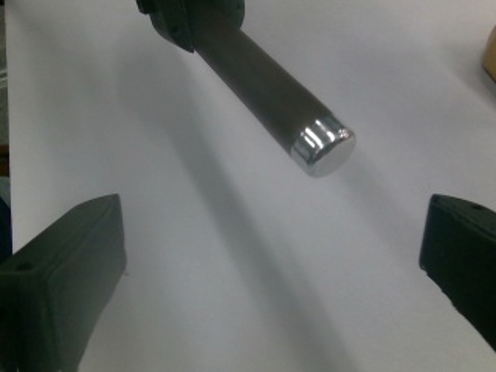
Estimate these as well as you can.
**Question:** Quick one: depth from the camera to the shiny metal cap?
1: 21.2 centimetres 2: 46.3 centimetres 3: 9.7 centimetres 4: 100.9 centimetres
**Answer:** 3

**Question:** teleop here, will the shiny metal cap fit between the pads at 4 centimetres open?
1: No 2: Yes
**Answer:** 2

